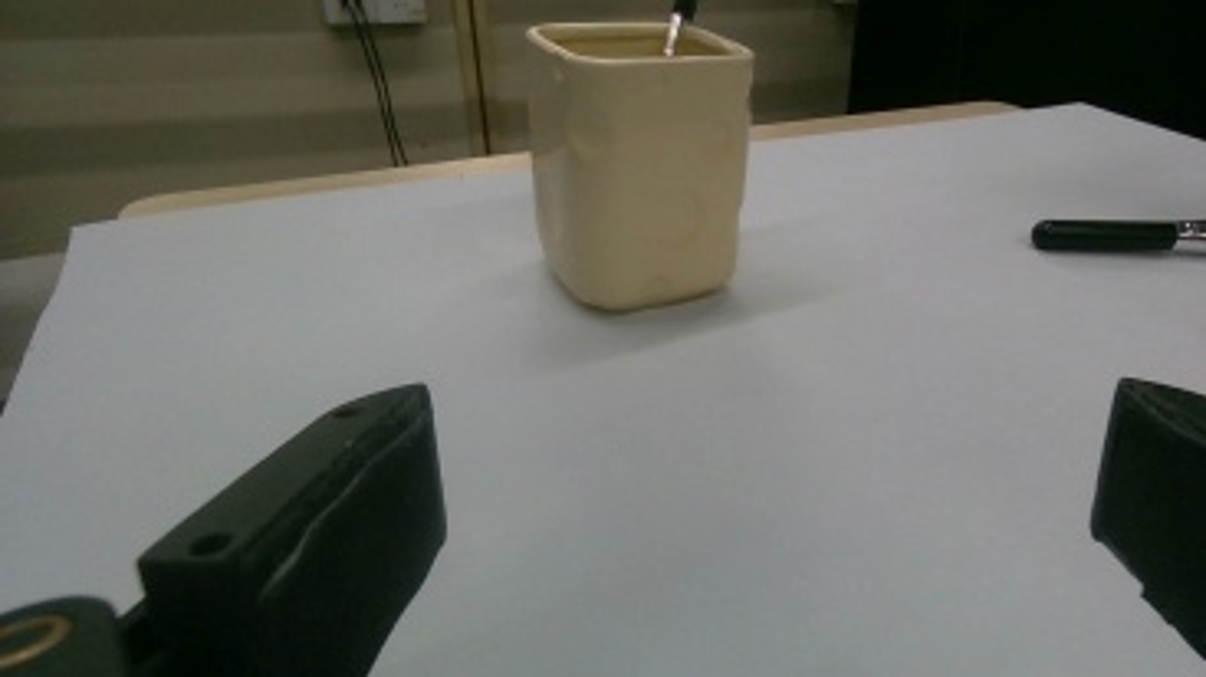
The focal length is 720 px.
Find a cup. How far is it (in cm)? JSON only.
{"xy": [642, 159], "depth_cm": 28.2}
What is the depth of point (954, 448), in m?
0.258
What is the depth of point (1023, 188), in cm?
48.9
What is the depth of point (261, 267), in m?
0.349
